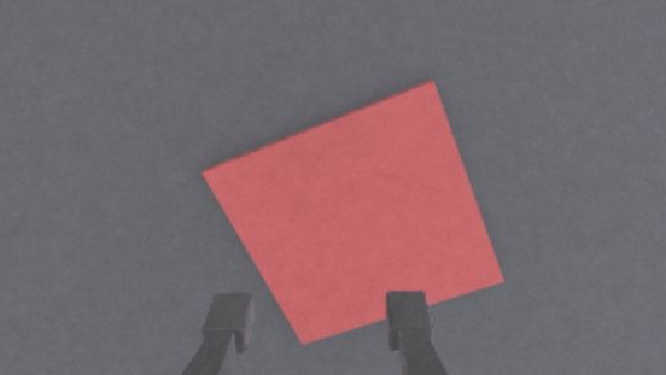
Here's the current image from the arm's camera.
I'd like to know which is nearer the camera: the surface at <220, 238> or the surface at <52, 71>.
The surface at <52, 71>.
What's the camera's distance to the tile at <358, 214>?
~17.0 cm.
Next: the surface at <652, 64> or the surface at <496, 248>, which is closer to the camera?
The surface at <652, 64>.
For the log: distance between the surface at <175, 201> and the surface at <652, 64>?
~14.6 cm.
